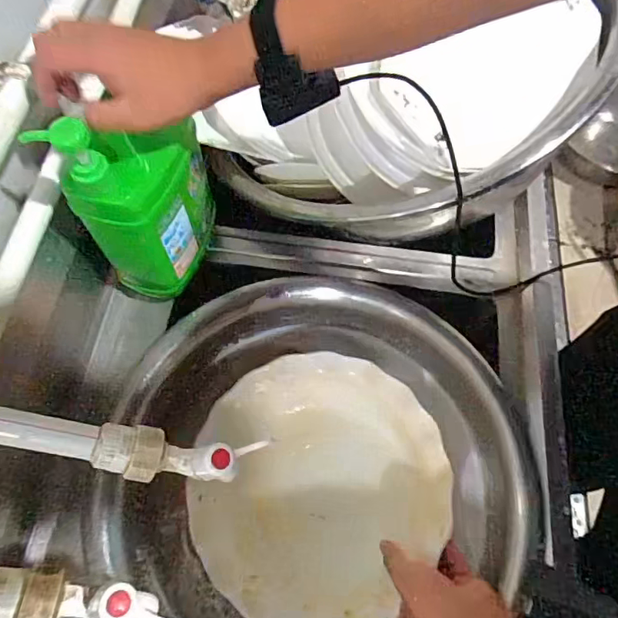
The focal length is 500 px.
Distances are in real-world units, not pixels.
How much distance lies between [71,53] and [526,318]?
56.1 cm

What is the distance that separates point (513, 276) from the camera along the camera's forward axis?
65.7 centimetres

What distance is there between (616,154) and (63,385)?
171.2cm

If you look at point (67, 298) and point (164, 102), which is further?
point (67, 298)

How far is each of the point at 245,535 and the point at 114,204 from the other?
0.386 metres

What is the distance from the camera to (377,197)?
0.627m

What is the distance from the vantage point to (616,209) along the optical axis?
1569 mm

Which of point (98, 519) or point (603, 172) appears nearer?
point (98, 519)

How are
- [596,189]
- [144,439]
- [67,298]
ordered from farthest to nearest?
1. [596,189]
2. [67,298]
3. [144,439]

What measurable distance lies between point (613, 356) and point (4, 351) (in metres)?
0.671

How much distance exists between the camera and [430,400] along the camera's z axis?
2.074 feet

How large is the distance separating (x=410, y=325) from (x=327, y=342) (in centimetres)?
11.4

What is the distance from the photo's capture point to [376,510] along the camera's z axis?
565mm

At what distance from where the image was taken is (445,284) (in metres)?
0.655

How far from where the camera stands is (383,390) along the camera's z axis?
1.939ft

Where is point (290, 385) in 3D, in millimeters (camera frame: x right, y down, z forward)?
(-22, 94, 619)

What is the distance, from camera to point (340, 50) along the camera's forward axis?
372mm

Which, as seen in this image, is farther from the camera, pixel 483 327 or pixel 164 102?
pixel 483 327

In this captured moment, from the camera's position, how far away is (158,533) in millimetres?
552

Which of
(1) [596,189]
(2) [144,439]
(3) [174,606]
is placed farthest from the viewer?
(1) [596,189]

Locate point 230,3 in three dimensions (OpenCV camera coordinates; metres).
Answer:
(-0.101, -0.393, 0.637)

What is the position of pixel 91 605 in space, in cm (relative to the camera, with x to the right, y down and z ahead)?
(-15.0, 20.4, 34.5)
